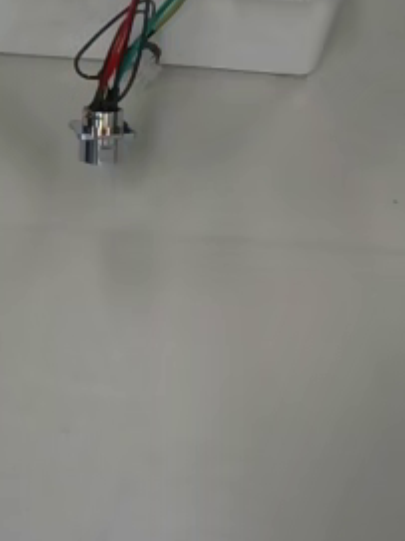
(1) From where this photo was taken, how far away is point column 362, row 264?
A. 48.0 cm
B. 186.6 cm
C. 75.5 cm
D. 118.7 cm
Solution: A
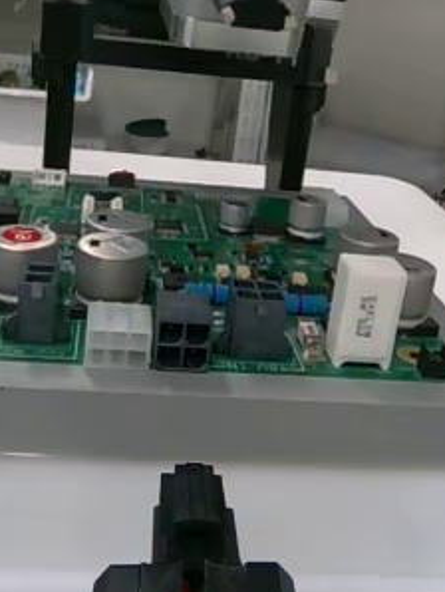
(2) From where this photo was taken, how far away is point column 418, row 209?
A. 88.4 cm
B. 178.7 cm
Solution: A
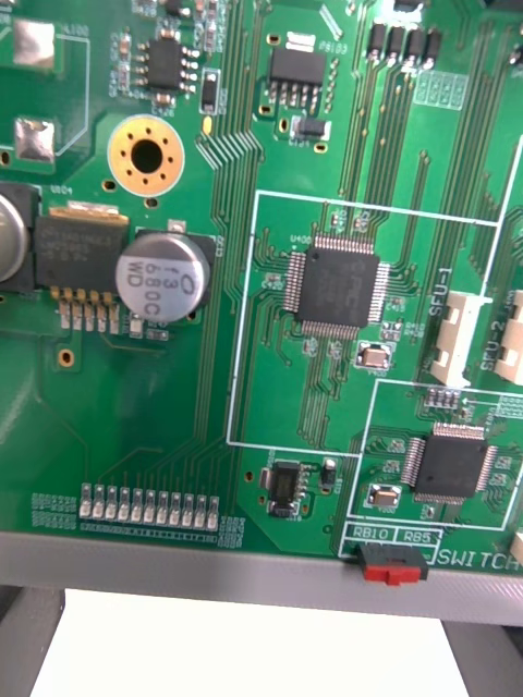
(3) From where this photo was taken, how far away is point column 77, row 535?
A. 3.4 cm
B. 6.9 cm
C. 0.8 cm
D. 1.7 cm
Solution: B
